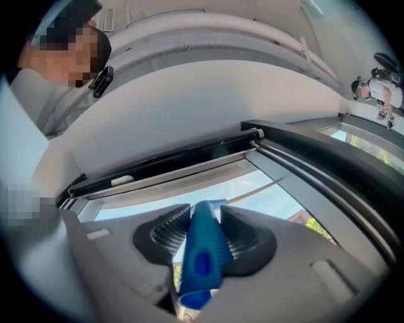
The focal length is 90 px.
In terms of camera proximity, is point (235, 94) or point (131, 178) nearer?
point (131, 178)

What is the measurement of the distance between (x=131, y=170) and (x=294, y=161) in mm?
356

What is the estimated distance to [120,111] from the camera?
241 mm

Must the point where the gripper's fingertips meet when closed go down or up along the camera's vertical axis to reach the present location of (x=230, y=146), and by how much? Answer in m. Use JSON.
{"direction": "up", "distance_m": 0.085}

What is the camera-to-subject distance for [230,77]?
0.266 m

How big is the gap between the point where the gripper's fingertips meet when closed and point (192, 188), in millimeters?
191

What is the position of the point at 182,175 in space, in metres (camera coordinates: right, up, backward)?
(-0.068, -0.046, -0.285)

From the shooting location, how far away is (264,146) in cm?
20.6

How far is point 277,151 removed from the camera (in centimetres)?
17.4

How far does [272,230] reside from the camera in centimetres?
4.8

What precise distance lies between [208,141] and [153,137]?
0.677 feet

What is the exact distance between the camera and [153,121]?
11.13 inches

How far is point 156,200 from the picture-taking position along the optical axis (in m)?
0.282

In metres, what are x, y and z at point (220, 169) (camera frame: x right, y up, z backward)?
(0.048, -0.032, -0.302)

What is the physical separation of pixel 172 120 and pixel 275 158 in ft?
1.021

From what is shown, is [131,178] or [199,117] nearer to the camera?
[131,178]

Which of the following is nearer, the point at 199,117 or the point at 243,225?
the point at 243,225

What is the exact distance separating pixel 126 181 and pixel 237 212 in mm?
258

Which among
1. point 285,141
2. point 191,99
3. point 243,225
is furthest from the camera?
point 191,99

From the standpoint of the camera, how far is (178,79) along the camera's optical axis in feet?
0.799

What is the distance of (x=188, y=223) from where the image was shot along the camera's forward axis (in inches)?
3.89

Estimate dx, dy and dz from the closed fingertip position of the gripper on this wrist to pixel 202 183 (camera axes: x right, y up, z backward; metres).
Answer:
(-0.001, -0.022, -0.187)

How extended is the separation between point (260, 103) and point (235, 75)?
150 millimetres

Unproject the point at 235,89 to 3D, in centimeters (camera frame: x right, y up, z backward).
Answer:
(11.0, 25.3, -28.6)

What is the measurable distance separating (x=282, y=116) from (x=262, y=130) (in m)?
0.276

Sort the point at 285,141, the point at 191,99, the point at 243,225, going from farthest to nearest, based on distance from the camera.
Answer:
the point at 191,99 → the point at 285,141 → the point at 243,225

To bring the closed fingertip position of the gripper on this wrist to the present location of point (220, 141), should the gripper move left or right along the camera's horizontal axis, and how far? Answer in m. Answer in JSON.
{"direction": "right", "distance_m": 0.044}
